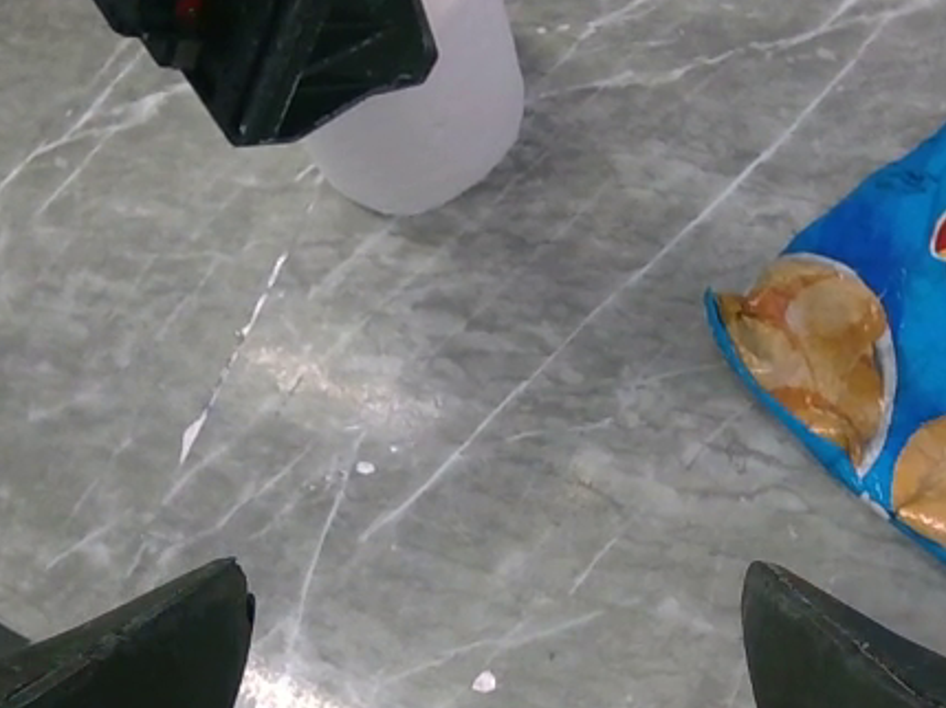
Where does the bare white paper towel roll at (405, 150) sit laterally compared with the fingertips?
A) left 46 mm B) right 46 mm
A

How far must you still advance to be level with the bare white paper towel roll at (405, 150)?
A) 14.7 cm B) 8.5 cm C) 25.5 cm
C

